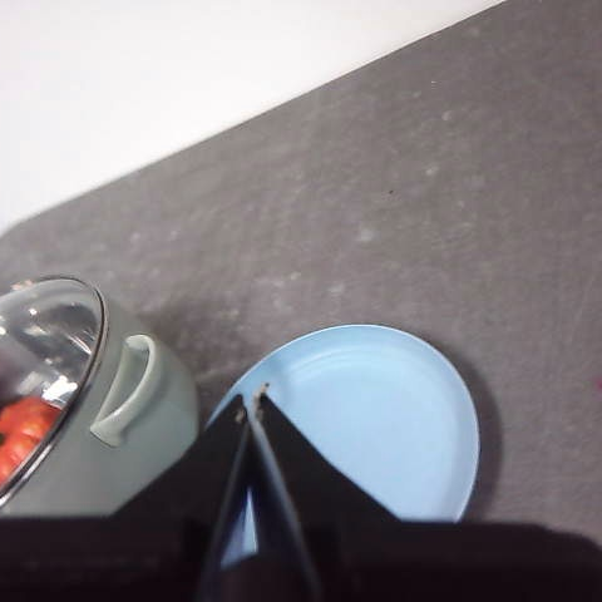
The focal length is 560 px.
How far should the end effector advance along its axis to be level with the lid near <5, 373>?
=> 32.8 cm.
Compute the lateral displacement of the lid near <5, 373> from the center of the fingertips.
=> 21.5 cm to the left.
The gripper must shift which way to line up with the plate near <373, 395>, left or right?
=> Right.
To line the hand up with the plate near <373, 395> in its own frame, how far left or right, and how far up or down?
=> 8.6 cm to the right, 13.4 cm down.
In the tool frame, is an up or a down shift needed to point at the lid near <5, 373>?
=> Down.
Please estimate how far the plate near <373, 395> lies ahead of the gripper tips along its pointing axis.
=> 22.9 cm.
